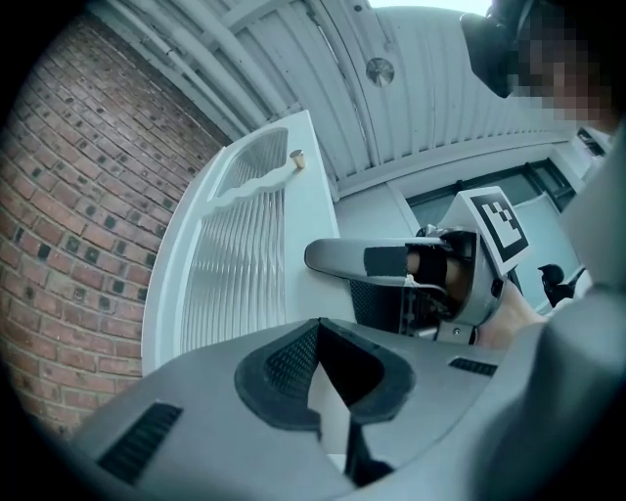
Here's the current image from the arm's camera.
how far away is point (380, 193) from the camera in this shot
It's roughly 1.53m from the lens.

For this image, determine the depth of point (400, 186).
Somewhere near 1.48m.

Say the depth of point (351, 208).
Somewhere near 1.62m.

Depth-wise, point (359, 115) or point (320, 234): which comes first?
It looks like point (320, 234) is nearer.

